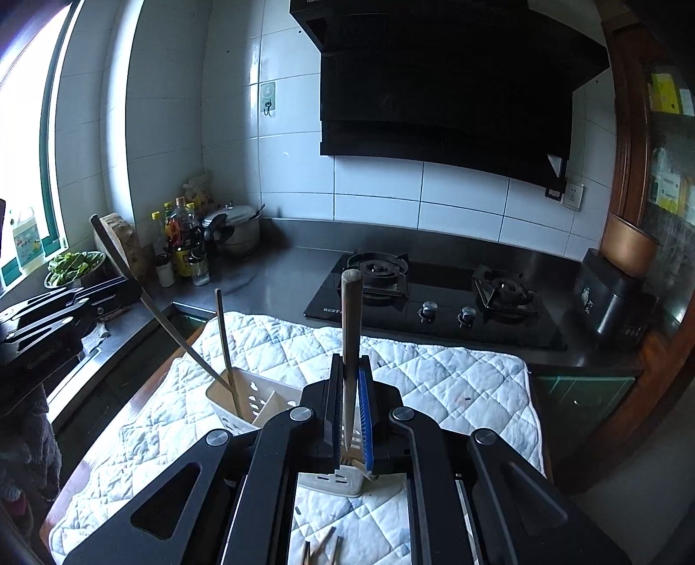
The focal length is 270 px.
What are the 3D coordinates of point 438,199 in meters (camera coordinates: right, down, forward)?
(0.329, -0.348, 0.879)

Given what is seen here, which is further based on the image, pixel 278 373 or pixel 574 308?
pixel 574 308

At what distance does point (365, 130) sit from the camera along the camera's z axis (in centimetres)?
76.3

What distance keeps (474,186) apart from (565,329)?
574 millimetres

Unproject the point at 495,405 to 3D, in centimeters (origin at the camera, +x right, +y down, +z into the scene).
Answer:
(26.7, 19.5, 39.7)

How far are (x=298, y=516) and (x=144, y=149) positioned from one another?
1.157m

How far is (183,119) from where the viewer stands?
0.799 m

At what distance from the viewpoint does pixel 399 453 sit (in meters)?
0.066

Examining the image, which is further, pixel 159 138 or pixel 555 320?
pixel 159 138

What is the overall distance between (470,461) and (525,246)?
3.503 feet

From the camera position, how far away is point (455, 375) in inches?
18.51

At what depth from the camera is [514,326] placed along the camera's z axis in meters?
0.630

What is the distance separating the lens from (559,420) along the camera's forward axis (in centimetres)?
56.3

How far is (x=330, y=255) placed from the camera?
1.010 meters

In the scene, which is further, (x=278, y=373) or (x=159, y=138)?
(x=159, y=138)

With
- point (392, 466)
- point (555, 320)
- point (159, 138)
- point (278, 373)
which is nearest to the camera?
point (392, 466)

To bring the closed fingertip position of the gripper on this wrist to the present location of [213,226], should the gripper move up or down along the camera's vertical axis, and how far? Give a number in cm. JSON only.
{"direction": "up", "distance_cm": 27.0}

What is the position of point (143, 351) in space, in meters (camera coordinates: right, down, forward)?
(-0.589, 0.161, 0.601)

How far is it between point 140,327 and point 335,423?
781 millimetres

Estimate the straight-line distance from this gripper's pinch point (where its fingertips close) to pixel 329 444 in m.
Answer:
0.060

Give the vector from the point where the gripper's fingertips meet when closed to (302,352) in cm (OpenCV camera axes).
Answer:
(-9.0, 7.7, 39.6)

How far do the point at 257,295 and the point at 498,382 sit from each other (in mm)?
659

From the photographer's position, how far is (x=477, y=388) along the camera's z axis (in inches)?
17.17

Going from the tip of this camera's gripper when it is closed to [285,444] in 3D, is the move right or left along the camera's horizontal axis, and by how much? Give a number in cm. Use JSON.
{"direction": "left", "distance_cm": 1.8}

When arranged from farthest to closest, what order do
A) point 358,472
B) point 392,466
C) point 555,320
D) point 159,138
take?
point 159,138
point 555,320
point 358,472
point 392,466

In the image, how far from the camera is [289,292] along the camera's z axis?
30.47 inches

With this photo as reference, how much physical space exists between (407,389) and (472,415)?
12.8cm
